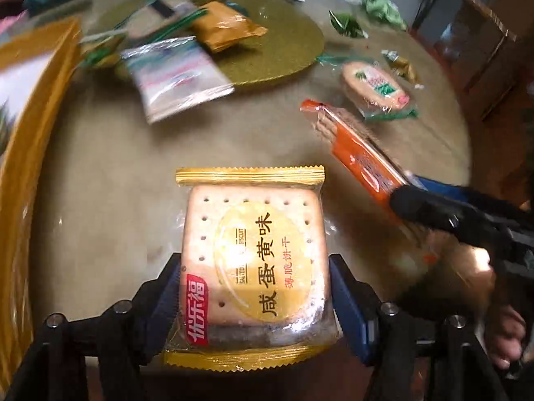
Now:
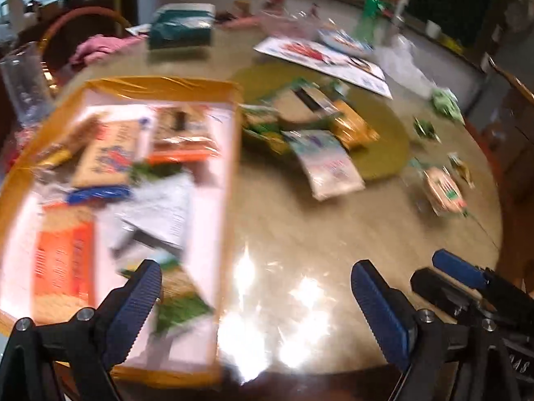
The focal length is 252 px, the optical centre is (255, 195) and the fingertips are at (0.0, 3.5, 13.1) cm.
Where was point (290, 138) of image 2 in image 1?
[133, 55]
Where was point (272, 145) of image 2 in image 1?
[116, 71]
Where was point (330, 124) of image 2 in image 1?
[190, 27]
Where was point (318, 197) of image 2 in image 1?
[150, 117]
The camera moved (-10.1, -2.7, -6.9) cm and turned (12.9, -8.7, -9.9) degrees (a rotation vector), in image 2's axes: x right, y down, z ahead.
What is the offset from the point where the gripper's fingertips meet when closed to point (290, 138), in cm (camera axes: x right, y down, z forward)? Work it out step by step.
Same point in image 1: (133, 55)
Lens distortion: too large to triangulate
Estimated depth ≈ 27.9 cm
Right of the camera ≈ 4.0 cm
Down from the camera ≈ -6.5 cm
Offset = (right, down, depth) − fingertips = (4.0, -6.5, 27.9) − (0.0, 3.5, 13.1) = (4.0, -10.0, 14.8) cm
Between the fingers? no
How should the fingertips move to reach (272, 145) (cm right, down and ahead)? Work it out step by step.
Same point in image 1: (116, 71)
Lens distortion: too large to triangulate
Estimated depth ≈ 30.4 cm
Right of the camera = (x − centre x) × depth ÷ focal length = (272 − 255) × 30.4 ÷ 252 = 2.1 cm
Down from the camera = (y − centre y) × depth ÷ focal length = (145 − 195) × 30.4 ÷ 252 = -6.0 cm
Offset = (right, down, depth) − fingertips = (2.1, -6.0, 30.4) − (0.0, 3.5, 13.1) = (2.1, -9.5, 17.3) cm
Between the fingers? no
